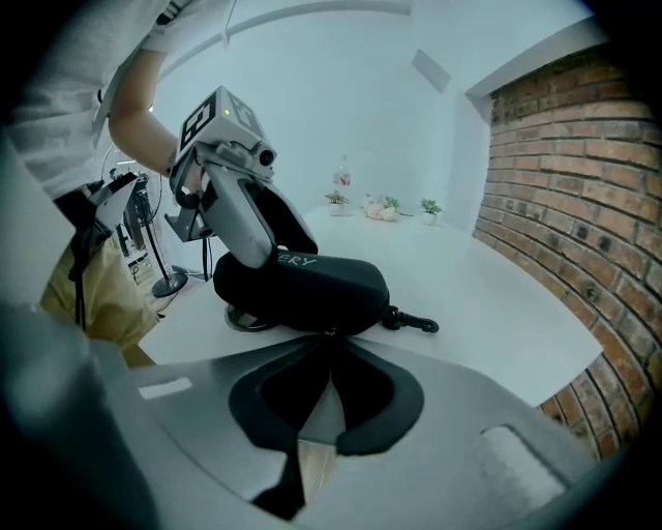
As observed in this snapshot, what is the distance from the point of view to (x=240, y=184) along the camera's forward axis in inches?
4.36

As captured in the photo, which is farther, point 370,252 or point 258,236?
point 370,252

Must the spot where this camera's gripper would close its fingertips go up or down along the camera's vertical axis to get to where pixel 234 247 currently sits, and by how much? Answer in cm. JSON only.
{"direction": "up", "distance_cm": 6.0}

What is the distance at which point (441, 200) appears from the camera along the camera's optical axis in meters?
0.645

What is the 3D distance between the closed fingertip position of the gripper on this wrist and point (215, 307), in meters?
0.118

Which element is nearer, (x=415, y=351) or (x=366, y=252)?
(x=415, y=351)

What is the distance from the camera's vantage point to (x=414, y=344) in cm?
11.4

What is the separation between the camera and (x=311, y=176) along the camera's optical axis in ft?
2.504

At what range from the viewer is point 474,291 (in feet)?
0.572

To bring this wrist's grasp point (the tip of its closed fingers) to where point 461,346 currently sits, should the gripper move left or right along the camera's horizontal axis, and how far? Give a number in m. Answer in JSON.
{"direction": "right", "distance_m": 0.123}

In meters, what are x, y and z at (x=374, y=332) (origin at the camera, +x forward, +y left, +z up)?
(0.126, -0.038, -0.064)

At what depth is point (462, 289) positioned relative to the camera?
0.181 metres

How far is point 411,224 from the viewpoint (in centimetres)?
50.8

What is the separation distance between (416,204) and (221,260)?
87.1cm

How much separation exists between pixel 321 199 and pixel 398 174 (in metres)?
0.424

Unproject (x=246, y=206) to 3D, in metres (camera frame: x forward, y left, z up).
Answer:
(0.099, 0.060, 0.037)

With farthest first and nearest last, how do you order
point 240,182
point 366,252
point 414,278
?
point 366,252 > point 414,278 > point 240,182

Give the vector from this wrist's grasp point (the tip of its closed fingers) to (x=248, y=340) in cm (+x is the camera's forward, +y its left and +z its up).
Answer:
(0.5, 6.1, -1.4)

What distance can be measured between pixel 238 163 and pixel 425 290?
0.254 meters

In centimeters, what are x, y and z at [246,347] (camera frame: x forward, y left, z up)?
(10.5, 6.7, -7.0)

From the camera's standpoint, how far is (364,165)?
2.331 ft

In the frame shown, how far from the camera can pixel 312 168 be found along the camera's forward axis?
74.5 centimetres

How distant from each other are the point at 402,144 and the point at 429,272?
0.750 metres

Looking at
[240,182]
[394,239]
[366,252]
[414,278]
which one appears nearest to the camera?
[240,182]

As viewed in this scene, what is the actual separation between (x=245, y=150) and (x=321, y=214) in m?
0.437

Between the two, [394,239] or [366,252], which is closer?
[366,252]

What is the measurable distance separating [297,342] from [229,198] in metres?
0.106
